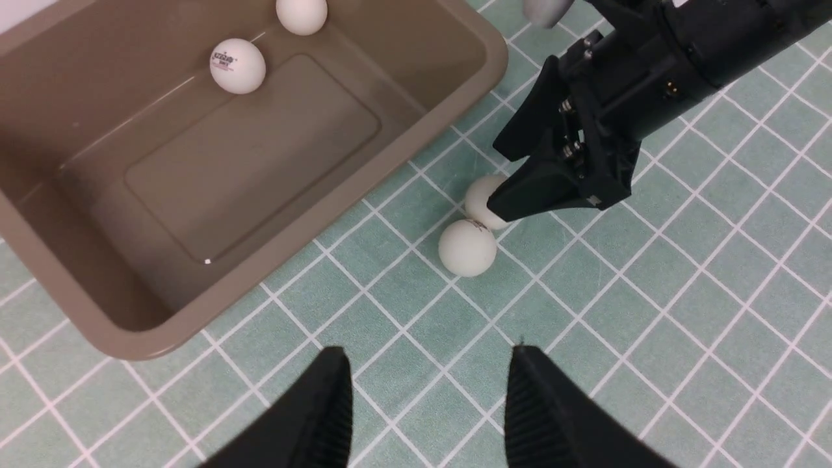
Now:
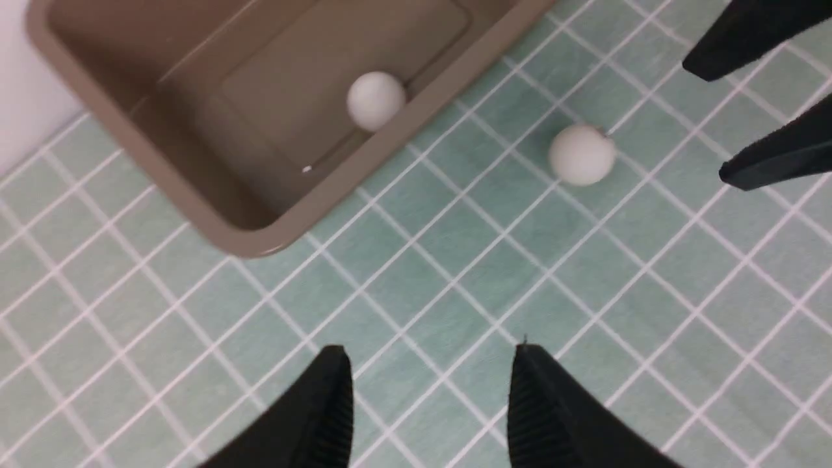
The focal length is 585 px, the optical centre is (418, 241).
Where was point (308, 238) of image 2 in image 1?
[203, 334]
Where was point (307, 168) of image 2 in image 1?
[207, 261]
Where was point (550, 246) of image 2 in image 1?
[446, 343]
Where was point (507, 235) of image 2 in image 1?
[405, 332]
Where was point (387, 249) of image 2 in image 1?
[285, 346]
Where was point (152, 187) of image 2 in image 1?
[34, 279]
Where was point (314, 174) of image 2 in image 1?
[219, 267]
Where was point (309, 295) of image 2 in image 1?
[200, 394]
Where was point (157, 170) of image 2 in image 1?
[41, 264]
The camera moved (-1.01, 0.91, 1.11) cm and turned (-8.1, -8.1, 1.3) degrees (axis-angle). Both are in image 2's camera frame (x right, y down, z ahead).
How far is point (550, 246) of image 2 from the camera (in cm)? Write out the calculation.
Same point in image 1: (446, 343)
Lens distortion: small
With the camera's turn undone = (446, 343) rotated by (8.1, 8.1, -1.3) degrees = (531, 259)
Shift in x = 531 − 550 = -19 px
Pixels from centre = 531 − 418 = 113 px
Depth = (focal length × move right − pixels from centre × move ahead) ÷ shift = (585 × (-1.01) − 113 × 1.11) ÷ (-19) = (-590.85 − 125.43) ÷ (-19) = -716.28 ÷ (-19) = 37.7 cm
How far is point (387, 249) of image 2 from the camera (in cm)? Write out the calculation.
Same point in image 1: (285, 346)
Lens distortion: small
With the camera's turn undone = (285, 346) rotated by (8.1, 8.1, -1.3) degrees = (373, 263)
Shift in x = 373 − 387 = -14 px
Pixels from centre = 373 − 418 = -45 px
Depth = (focal length × move right − pixels from centre × move ahead) ÷ shift = (585 × (-1.01) − (-45) × 1.11) ÷ (-14) = (-590.85 − (-49.95)) ÷ (-14) = -540.9 ÷ (-14) = 38.6 cm
